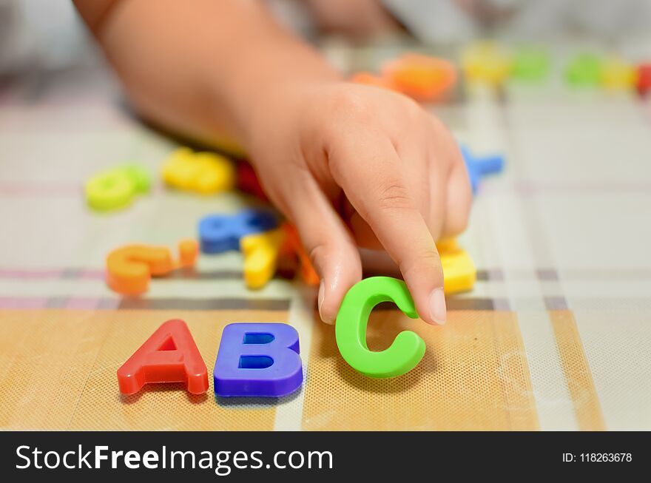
> Depth reading at the yellow toy piece at pixel (198, 171) in inches? Reply in plain English.
About 20.5 in from the camera.
> For a 2 in opening, is the plastic alphabet letter at pixel (359, 322) narrow enough? (Y/N)
Y.
> Based on this photo, what's the distance between the red toy piece at pixel (166, 361) and the blue plastic letter at pixel (257, 361) in inches? Reply in plain English.
The distance is about 1.3 in.
> Check whether the width of the blue plastic letter at pixel (257, 361) is under 0.7 in. (Y/N)
N.
> How far away does the blue plastic letter at pixel (257, 361) sit from the point where this was shot in inches? Reply in plain English.
The depth is 15.7 in.
